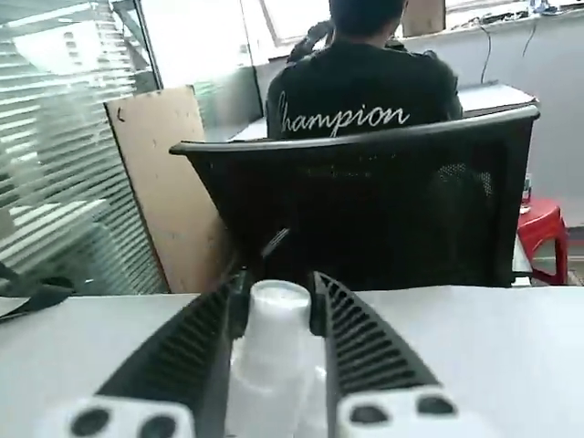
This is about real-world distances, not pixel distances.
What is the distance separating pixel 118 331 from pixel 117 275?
53.0cm

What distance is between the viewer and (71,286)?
2.240 ft

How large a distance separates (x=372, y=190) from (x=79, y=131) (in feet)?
2.469

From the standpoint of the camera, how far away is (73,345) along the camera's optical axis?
0.531 meters

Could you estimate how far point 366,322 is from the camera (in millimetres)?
107

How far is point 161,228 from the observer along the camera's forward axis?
1151mm

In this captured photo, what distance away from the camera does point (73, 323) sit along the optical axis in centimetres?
57.9

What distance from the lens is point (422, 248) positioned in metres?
0.580

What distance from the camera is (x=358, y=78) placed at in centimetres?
81.3

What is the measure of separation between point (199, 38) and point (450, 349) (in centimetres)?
143.5

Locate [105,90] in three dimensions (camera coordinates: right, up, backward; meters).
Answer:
(-0.489, 0.321, -1.030)

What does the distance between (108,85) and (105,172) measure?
225mm

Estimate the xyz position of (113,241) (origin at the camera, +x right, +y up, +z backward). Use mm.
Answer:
(-464, -54, -1019)

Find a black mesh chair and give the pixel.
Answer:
(365,202)

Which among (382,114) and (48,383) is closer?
(48,383)

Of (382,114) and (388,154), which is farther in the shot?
(382,114)

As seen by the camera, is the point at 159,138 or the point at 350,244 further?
the point at 159,138

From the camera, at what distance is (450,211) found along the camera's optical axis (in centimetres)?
53.7
